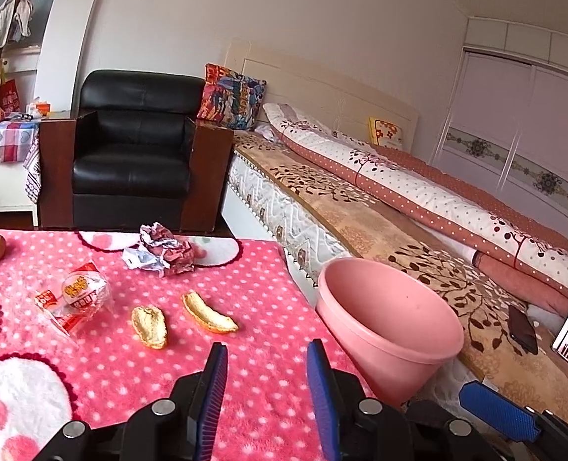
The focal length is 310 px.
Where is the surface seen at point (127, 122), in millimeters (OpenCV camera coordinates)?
(-864, -643, 1493)

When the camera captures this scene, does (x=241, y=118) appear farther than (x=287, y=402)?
Yes

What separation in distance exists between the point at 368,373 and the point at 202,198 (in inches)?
50.23

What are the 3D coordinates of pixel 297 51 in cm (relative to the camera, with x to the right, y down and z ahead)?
(11.5, -131.1, 195.1)

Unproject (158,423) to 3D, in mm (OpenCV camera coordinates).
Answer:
(-33, 50, 64)

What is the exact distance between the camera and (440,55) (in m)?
2.454

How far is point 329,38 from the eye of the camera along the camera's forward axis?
1.992 m

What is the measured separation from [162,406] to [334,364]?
244 mm

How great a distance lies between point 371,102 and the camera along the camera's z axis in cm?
229.4

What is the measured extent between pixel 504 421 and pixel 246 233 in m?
1.189

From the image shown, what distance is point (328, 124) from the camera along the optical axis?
2196 mm

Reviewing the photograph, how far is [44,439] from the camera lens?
12.6 centimetres

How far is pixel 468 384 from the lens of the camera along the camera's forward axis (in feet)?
0.473

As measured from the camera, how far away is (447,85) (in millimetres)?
2645

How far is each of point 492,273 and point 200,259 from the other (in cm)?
66.3

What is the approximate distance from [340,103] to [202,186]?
1351mm

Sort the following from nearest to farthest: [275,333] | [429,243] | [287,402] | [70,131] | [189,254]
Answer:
[287,402] → [275,333] → [189,254] → [429,243] → [70,131]

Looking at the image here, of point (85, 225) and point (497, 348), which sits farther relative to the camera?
point (85, 225)

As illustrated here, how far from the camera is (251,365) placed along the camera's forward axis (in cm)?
26.7

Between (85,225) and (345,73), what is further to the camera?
(345,73)

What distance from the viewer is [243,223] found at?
1294mm

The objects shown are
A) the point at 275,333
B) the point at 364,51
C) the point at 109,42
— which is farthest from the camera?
the point at 364,51
